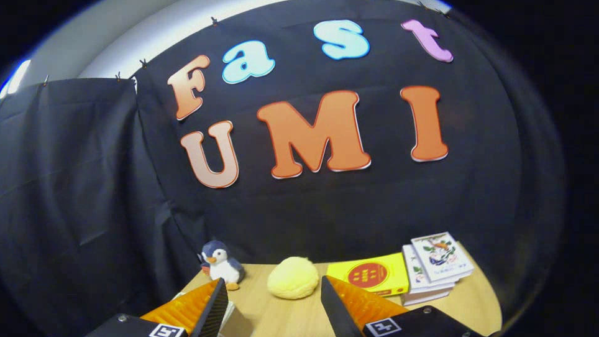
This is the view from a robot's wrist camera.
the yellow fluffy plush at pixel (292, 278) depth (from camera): 51.9 centimetres
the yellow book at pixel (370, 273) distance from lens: 53.0 centimetres
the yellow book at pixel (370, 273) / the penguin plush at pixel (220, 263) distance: 51.9 centimetres
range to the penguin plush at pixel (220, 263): 60.7 centimetres
